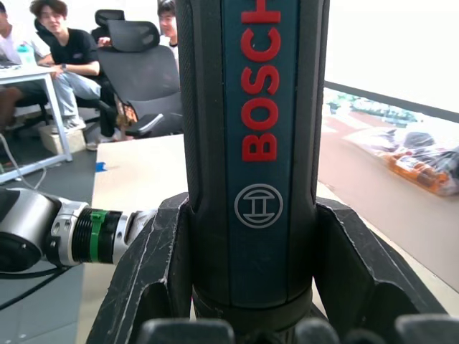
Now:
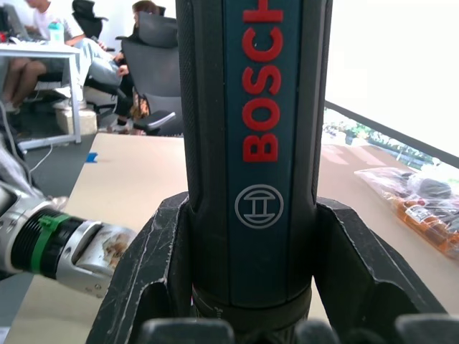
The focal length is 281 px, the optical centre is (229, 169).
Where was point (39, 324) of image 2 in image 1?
hidden
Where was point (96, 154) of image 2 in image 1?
[103, 163]
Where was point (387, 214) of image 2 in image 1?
[379, 169]
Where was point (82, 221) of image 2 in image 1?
[120, 212]
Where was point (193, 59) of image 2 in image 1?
on the gripper
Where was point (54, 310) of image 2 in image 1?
hidden
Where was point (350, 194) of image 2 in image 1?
[344, 158]
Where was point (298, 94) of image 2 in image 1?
on the gripper
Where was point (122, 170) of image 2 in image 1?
[132, 173]
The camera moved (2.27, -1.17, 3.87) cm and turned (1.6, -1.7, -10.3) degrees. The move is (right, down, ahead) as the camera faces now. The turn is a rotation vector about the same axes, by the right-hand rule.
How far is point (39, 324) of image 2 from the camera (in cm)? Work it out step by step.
Match in image 1: hidden, so can't triangulate
Depth: about 25.7 cm
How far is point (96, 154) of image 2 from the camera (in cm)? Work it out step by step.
Match in image 1: (103, 163)
Lens distortion: small
Without the rotation = (103, 163) rotated by (-1.6, 1.7, 10.3) degrees = (115, 149)
Disparity in x = 115 - 96 = 19 px
Pixels from centre = 115 - 229 = -114 px
Depth = (focal length * move right - pixels from centre * move ahead) / disparity = (281 * 2.27 - (-114) * 3.87) / 19 = (637.87 - (-441.18)) / 19 = 1079.05 / 19 = 56.8 cm
